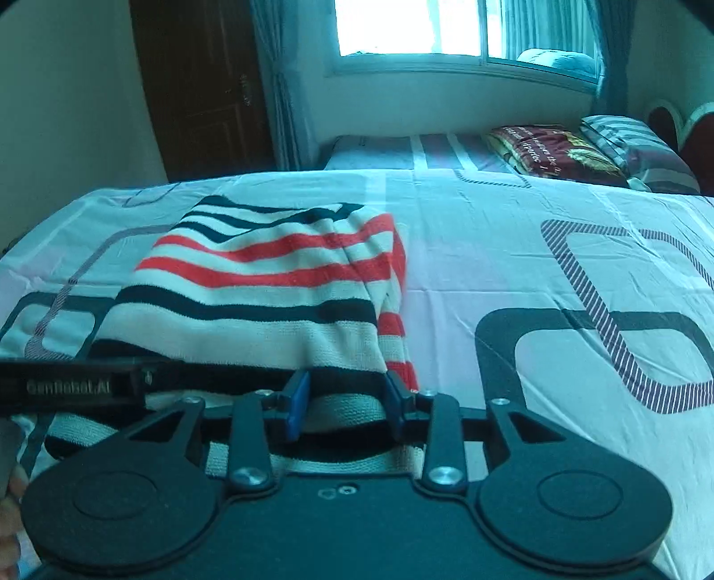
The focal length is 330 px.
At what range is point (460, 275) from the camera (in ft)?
0.846

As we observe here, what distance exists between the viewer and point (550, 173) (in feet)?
3.344

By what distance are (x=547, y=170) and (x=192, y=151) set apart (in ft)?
6.481

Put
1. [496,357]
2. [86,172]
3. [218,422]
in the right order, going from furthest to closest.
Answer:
[86,172], [496,357], [218,422]

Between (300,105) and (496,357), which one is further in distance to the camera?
(300,105)

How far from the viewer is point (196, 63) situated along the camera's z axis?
1.403 metres

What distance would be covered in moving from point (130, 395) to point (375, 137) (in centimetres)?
180.0

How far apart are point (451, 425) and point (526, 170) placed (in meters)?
1.309

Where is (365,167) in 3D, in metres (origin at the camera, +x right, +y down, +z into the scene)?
(0.051, -0.562, 1.273)

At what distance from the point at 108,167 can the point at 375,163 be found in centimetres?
152.9

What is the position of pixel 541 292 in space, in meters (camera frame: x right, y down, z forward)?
(0.151, -0.010, 0.235)

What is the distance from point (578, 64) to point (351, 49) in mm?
1517

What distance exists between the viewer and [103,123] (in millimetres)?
1275

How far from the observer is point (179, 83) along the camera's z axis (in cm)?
148.2

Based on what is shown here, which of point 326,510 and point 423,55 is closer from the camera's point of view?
point 326,510

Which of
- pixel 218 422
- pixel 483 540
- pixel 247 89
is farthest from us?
pixel 247 89

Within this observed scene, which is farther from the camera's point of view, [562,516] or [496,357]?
[496,357]

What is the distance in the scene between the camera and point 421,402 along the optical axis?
3.99 inches

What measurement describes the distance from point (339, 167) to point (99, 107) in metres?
1.474

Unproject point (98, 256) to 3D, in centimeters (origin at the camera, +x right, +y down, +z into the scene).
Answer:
(-34.7, -6.6, 35.3)

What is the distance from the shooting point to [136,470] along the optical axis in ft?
0.168

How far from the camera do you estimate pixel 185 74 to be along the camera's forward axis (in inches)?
56.97

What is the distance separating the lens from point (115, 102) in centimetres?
131.3
